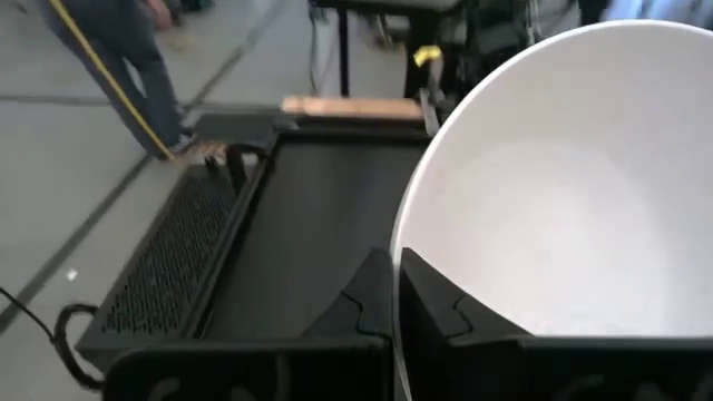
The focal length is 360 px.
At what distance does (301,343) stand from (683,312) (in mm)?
186

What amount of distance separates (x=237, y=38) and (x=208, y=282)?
3.735 meters

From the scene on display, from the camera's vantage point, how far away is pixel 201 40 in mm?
3557

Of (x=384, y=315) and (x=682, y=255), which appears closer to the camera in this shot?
(x=384, y=315)

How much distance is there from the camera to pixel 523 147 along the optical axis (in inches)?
5.74

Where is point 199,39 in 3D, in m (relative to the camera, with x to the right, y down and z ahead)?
(-1.597, -1.648, 3.585)

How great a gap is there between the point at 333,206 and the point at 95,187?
6.233 feet

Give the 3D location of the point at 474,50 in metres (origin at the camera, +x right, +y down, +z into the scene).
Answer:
(0.163, -0.219, 0.511)

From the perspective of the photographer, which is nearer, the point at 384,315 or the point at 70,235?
the point at 384,315

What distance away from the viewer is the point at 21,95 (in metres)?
2.668

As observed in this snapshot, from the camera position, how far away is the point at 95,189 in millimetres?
1872

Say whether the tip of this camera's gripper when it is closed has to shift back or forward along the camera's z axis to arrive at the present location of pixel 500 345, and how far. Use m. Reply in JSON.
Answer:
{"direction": "back", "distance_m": 0.067}

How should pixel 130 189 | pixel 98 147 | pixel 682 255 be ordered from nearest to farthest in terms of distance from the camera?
pixel 682 255, pixel 130 189, pixel 98 147

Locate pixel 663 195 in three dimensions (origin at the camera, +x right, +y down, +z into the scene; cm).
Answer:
(13.1, -0.4, 15.3)

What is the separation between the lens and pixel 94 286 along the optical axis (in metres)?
1.428

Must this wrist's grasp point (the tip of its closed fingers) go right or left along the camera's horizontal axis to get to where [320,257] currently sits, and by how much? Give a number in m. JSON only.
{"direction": "left", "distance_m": 0.062}

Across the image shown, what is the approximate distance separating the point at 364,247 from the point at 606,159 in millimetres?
358

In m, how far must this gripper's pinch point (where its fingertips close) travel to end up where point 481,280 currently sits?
0.051

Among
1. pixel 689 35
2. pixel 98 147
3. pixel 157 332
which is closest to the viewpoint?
pixel 689 35

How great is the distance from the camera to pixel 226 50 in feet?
10.960

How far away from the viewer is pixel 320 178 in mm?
599

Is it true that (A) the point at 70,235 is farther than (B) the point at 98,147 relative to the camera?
No

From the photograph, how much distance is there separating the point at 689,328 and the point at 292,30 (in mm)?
4133

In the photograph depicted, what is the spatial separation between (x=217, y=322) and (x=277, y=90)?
2533mm

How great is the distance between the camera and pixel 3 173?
198.0cm

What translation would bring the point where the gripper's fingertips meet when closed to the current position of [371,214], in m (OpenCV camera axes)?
(0.008, -0.004, 0.426)

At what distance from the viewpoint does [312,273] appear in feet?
1.502
